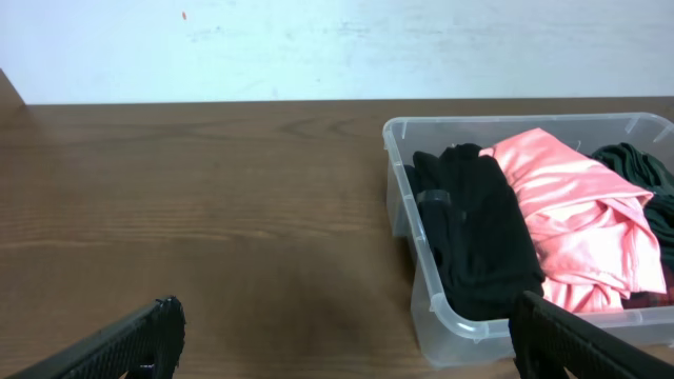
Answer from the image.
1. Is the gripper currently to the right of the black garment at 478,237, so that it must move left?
nope
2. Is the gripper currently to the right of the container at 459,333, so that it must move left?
nope
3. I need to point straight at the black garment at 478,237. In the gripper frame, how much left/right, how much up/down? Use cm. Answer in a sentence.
Move 13.7cm right and 11.7cm down.
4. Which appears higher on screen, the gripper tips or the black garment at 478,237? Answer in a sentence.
The black garment at 478,237 is higher in the photo.
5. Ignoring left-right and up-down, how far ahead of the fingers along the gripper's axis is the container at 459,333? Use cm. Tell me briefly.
Around 10.7cm to go.
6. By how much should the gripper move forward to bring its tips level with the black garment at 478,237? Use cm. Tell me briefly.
About 21.0cm, forward only.
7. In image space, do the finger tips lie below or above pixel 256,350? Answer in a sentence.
In the photo, the finger tips are above pixel 256,350.
